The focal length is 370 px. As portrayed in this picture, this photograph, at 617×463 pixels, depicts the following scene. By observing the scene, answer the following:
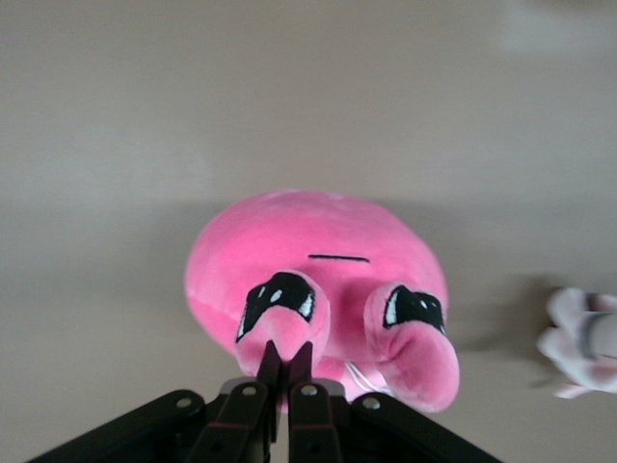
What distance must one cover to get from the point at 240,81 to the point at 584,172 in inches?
17.56

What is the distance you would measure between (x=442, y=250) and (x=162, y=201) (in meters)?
0.35

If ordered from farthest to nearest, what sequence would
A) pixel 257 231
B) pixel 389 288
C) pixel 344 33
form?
pixel 344 33 → pixel 257 231 → pixel 389 288

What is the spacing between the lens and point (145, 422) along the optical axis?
10.1 centimetres

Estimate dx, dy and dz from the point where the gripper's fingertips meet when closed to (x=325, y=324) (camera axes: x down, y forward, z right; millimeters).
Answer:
(-22, 6, 17)

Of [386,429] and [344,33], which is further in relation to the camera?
[344,33]

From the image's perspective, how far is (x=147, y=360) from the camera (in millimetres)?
462

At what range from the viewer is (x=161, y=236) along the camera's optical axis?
0.45 m

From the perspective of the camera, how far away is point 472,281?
482 millimetres

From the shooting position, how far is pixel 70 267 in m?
0.44

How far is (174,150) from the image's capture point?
0.43 m

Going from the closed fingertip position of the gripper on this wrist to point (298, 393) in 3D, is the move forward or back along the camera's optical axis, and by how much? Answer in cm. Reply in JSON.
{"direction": "back", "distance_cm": 4.7}

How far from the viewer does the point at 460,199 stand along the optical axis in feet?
1.53

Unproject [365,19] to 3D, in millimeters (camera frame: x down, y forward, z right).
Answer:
(-252, 433, 63)

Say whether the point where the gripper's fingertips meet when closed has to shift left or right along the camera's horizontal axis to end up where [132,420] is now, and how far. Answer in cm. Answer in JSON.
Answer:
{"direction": "left", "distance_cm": 3.9}

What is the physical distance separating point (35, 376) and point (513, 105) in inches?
26.62

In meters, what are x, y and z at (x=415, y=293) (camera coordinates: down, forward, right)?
(0.028, 0.180, 0.050)

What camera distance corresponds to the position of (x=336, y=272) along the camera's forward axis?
0.20 metres

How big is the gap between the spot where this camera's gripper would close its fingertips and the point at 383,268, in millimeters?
75

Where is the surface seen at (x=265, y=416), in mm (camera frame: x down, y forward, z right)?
(55, 113, -14)

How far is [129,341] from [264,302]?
0.37 m

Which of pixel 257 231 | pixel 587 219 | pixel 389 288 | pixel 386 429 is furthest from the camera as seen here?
pixel 587 219

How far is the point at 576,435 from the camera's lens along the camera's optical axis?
20.54 inches

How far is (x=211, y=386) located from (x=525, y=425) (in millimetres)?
433

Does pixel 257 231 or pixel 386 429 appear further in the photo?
pixel 257 231

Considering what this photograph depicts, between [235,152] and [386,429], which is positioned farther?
[235,152]
